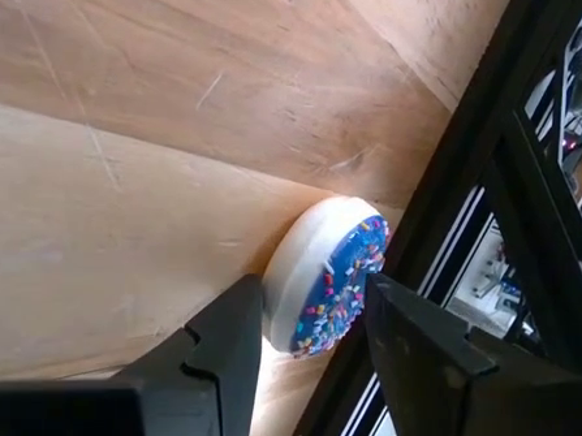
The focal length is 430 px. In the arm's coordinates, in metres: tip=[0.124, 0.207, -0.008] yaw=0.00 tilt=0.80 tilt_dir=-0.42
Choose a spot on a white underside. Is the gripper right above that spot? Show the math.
White underside: pixel (283, 284)
Spot straight below the gripper: (317, 289)
Offset right in the image ≈ -0.007 m
Offset up in the image ≈ 0.002 m
Image right, in the arm's axes = (cos(yaw), sin(yaw)) = (cos(0.00), sin(0.00)) = (1.000, 0.000)
Image up, in the arm's axes = (-sin(yaw), cos(yaw)) = (0.000, 1.000)
Move = offset right · image right + offset up · image up = -0.007 · (1.000, 0.000) + 0.002 · (0.000, 1.000) = (-0.007, 0.002) m
New position = tip + move = (0.124, 0.207) + (-0.007, 0.002) = (0.117, 0.209) m
Length of the move = √((-0.007)² + 0.002²) = 0.007 m
Lined up (within 0.02 m)? 0.007 < 0.02, so yes
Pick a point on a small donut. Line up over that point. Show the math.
Small donut: pixel (326, 260)
Spot straight below the gripper: (317, 289)
Offset right in the image ≈ 0.004 m
Offset up in the image ≈ 0.006 m
Image right, in the arm's axes = (cos(yaw), sin(yaw)) = (cos(0.00), sin(0.00)) = (1.000, 0.000)
Image up, in the arm's axes = (-sin(yaw), cos(yaw)) = (0.000, 1.000)
Move = offset right · image right + offset up · image up = 0.004 · (1.000, 0.000) + 0.006 · (0.000, 1.000) = (0.004, 0.006) m
New position = tip + move = (0.124, 0.207) + (0.004, 0.006) = (0.128, 0.213) m
Length of the move = √(0.004² + 0.006²) = 0.007 m
Already lined up (within 0.02 m)? 0.007 < 0.02, so yes
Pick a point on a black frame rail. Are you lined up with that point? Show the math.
Black frame rail: pixel (466, 244)
Spot straight below the gripper: (317, 289)
Offset right in the image ≈ 0.096 m
Offset up in the image ≈ -0.040 m, ignoring height (the point only appears above the landing spot because of the viewpoint)
Image right, in the arm's axes = (cos(yaw), sin(yaw)) = (cos(0.00), sin(0.00)) = (1.000, 0.000)
Image up, in the arm's axes = (-sin(yaw), cos(yaw)) = (0.000, 1.000)
Move = offset right · image right + offset up · image up = 0.096 · (1.000, 0.000) + (-0.040) · (0.000, 1.000) = (0.096, -0.040) m
New position = tip + move = (0.124, 0.207) + (0.096, -0.040) = (0.220, 0.167) m
Length of the move = √(0.096² + (-0.040)²) = 0.104 m
Lined up (within 0.02 m)? 0.104 ≥ 0.02, so no
